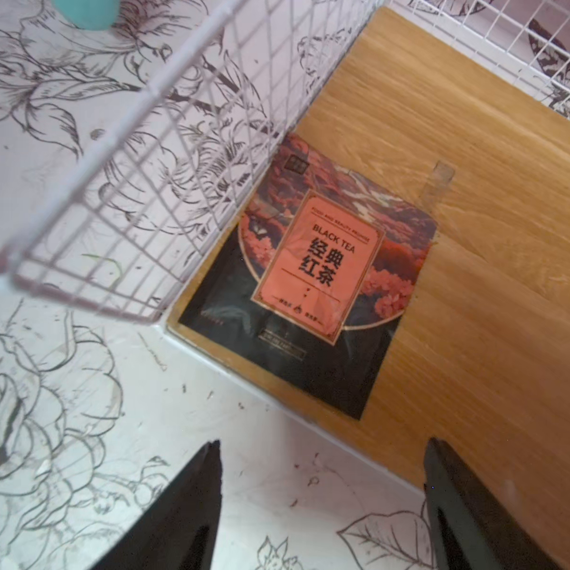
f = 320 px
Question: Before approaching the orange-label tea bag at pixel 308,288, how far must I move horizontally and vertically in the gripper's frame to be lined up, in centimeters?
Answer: Left by 0.8 centimeters / up by 2.7 centimeters.

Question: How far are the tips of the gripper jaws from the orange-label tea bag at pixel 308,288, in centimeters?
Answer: 6.0 centimeters.

